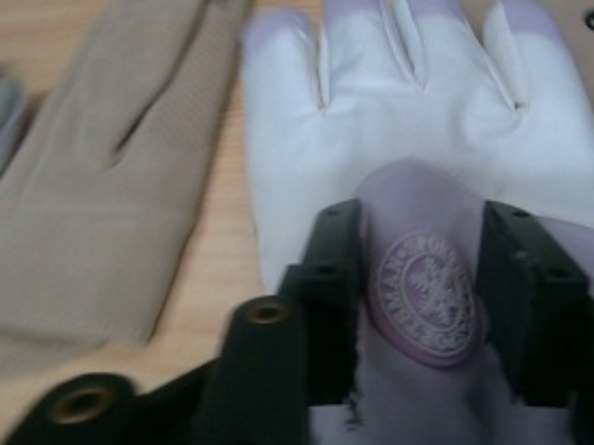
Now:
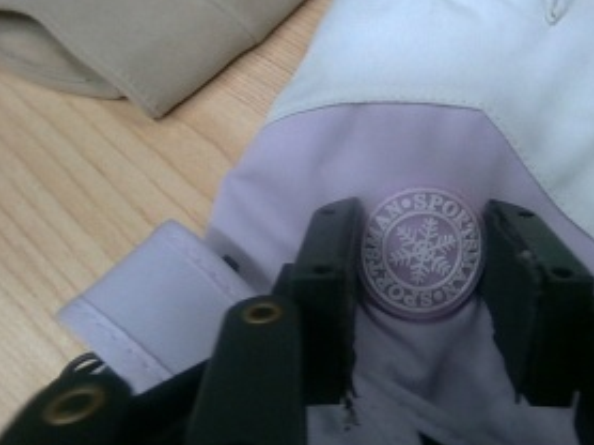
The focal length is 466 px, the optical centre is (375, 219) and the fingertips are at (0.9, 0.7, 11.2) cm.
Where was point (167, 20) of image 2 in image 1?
[105, 253]
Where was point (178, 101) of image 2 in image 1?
[156, 316]
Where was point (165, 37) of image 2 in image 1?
[113, 269]
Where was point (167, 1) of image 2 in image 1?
[94, 237]
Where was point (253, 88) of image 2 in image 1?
[212, 265]
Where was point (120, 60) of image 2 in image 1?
[88, 312]
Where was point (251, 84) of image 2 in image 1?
[208, 263]
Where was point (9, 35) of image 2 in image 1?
out of view
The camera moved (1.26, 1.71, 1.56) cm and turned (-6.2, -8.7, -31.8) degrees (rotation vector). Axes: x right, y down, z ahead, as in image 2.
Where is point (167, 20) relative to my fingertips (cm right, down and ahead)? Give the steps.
Match in image 1: (105, 253)
Lens distortion: small
With the camera's turn undone = (105, 253) rotated by (6.2, 8.7, 31.8) degrees = (221, 84)
Parallax in y = 84 - 20 = 64 px
Pixels from centre = 84 - 219 = -135 px
Depth = (focal length * move down - pixels from centre * move ahead) / parallax = (466 * 1.71 - (-135) * 1.56) / 64 = (796.86 - (-210.6)) / 64 = 1007.46 / 64 = 15.7 cm
Right of the camera = (x - centre x) * depth / focal length = (167 - 375) * 15.7 / 466 = -7.0 cm
Down from the camera = (y - centre y) * depth / focal length = (20 - 219) * 15.7 / 466 = -6.7 cm
From the fingertips = (right, down, depth) - fingertips = (-7.0, -6.7, 15.7) - (0.9, 0.7, 11.2) = (-7.9, -7.4, 4.5) cm
Would the fingertips close on that exact spot? no
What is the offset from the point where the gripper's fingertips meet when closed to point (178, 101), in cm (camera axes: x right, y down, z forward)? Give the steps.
Match in image 1: (156, 316)
Lens distortion: small
With the camera's turn undone = (156, 316) rotated by (6.2, 8.7, 31.8) degrees = (231, 160)
Parallax in y = 160 - 101 = 59 px
Pixels from centre = 160 - 219 = -59 px
Depth = (focal length * move down - pixels from centre * move ahead) / parallax = (466 * 1.71 - (-59) * 1.56) / 59 = (796.86 - (-92.04)) / 59 = 888.9 / 59 = 15.1 cm
Right of the camera = (x - centre x) * depth / focal length = (178 - 375) * 15.1 / 466 = -6.4 cm
Down from the camera = (y - centre y) * depth / focal length = (101 - 219) * 15.1 / 466 = -3.8 cm
From the fingertips = (right, down, depth) - fingertips = (-6.4, -3.8, 15.1) - (0.9, 0.7, 11.2) = (-7.3, -4.5, 3.9) cm
Would the fingertips close on that exact spot? no
